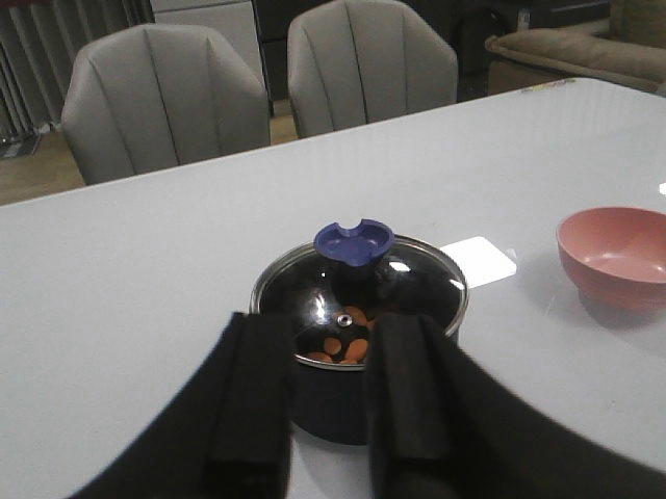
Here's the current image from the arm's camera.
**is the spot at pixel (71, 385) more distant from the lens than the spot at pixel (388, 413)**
Yes.

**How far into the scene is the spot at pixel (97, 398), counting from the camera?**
Roughly 45.3 centimetres.

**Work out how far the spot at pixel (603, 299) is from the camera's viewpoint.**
Roughly 45.8 centimetres.

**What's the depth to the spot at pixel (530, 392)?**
Roughly 41.3 centimetres.

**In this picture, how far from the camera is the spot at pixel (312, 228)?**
Roughly 67.8 centimetres.

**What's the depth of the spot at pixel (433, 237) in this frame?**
Roughly 62.9 centimetres.

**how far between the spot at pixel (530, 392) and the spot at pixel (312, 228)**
Roughly 34.9 centimetres.

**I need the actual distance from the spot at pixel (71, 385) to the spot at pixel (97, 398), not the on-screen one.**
Roughly 3.6 centimetres.

